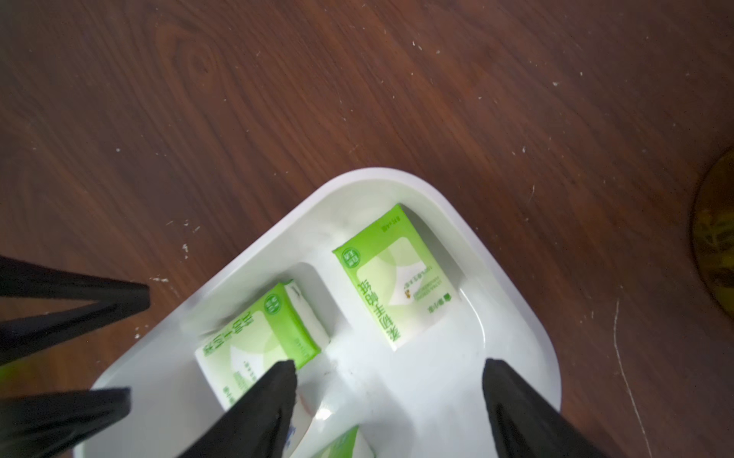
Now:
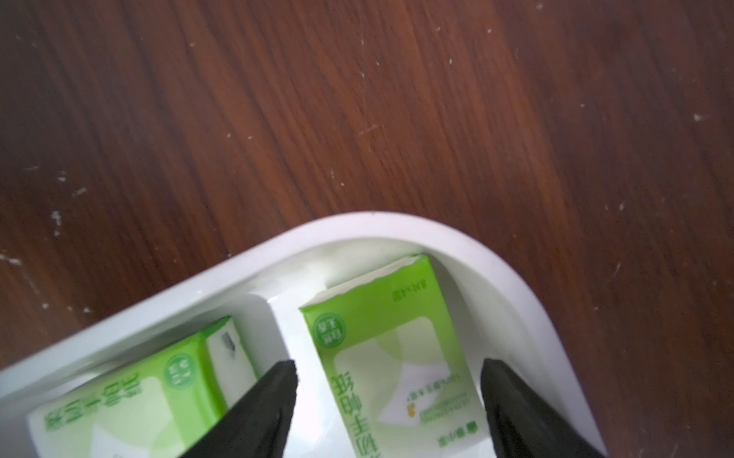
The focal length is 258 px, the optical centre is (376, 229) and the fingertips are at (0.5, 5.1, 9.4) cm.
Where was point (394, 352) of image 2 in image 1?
[390, 261]
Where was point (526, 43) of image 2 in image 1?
[436, 74]
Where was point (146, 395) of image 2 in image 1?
[256, 322]
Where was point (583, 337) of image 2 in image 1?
[524, 240]
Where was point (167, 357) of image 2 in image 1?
[264, 298]
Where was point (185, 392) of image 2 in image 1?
[277, 315]
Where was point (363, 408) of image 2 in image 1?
[379, 299]
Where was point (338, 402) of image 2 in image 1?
[364, 299]
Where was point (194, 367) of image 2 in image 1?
[280, 300]
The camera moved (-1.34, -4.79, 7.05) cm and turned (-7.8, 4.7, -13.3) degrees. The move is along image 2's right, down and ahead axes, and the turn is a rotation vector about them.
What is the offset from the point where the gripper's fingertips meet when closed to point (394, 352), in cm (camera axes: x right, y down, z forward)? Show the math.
Same point in image 1: (390, 261)
Lens distortion: small
Without the rotation = (390, 261) rotated by (7.8, -4.7, 13.3) degrees = (365, 226)
Disparity in y = 226 - 352 = -126 px
Pixels from centre = 226 - 229 = -3 px
Depth = (focal length · move down - pixels from centre · move ahead) / disparity = (258 · (-4.79) - (-3) · 7.05) / (-126) = (-1235.82 - (-21.15)) / (-126) = -1214.67 / (-126) = 9.6 cm
Right of the camera ≈ 0.6 cm
Down from the camera ≈ 4.3 cm
From the fingertips = (right, down, depth) - fingertips = (0.6, 4.3, 9.6) - (0.5, 5.1, 9.4) = (0.1, -0.8, 0.2) cm
Between the fingers? maybe
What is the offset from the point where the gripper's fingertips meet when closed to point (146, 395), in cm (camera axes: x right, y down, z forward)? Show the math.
Same point in image 1: (256, 322)
Lens distortion: small
Without the rotation = (256, 322) rotated by (7.8, -4.7, 13.3) degrees = (219, 255)
Disparity in y = 255 - 395 = -140 px
Pixels from centre = 255 - 229 = 26 px
Depth = (focal length · move down - pixels from centre · move ahead) / disparity = (258 · (-4.79) - 26 · 7.05) / (-140) = (-1235.82 - 183.3) / (-140) = -1419.12 / (-140) = 10.1 cm
Right of the camera ≈ -9.1 cm
Down from the camera ≈ 6.1 cm
From the fingertips = (right, down, depth) - fingertips = (-9.1, 6.1, 10.1) - (0.5, 5.1, 9.4) = (-9.6, 1.0, 0.7) cm
Between the fingers? no
